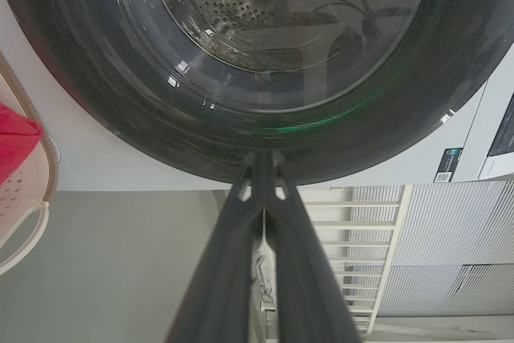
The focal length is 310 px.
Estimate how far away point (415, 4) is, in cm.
33.0
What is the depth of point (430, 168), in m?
0.472
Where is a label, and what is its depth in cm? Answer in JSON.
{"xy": [452, 154], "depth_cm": 45.5}
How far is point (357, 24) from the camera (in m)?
0.360
